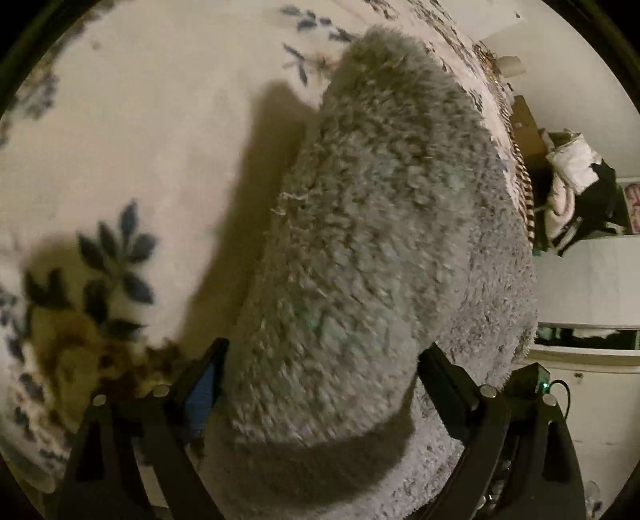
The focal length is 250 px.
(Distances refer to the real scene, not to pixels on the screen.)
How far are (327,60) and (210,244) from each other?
15.6 centimetres

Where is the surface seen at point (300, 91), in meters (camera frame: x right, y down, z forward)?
(-0.012, -0.110, 0.120)

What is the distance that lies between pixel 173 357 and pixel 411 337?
0.336 ft

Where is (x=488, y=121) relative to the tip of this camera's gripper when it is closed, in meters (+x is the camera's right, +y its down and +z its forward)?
(0.314, -0.315, 0.182)

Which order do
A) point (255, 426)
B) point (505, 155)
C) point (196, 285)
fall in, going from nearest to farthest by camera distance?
point (255, 426) < point (196, 285) < point (505, 155)

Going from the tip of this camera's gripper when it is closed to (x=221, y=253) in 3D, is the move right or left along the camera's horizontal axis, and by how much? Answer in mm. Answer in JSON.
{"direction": "left", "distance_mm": 45}

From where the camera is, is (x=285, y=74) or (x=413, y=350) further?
(x=285, y=74)

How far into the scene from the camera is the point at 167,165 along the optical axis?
0.087 metres

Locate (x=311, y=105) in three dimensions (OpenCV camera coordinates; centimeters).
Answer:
(-0.6, -10.1, 12.5)

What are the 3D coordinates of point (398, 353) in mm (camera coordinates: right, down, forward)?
(28, 30, 82)

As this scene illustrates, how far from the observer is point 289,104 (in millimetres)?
117

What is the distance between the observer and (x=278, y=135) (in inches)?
4.54

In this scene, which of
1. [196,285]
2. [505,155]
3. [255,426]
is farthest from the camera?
[505,155]

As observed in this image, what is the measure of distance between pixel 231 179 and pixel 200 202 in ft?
0.061

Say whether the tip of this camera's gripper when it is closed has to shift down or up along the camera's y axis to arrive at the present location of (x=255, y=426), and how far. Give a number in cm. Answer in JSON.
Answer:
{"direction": "down", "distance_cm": 2.4}

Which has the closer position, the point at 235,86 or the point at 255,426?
the point at 255,426

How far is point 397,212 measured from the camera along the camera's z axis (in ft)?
0.258

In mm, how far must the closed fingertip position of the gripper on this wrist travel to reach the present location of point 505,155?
472

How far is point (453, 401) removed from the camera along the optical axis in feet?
0.233

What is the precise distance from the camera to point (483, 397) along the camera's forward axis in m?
0.064

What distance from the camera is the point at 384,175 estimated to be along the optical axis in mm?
78

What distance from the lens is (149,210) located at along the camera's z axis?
85 millimetres

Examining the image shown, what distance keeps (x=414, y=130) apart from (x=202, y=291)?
11.1 cm

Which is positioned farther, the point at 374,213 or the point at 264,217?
the point at 264,217

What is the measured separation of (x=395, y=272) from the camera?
7.9 centimetres

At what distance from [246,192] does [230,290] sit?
0.047 metres

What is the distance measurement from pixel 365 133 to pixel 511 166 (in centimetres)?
45.9
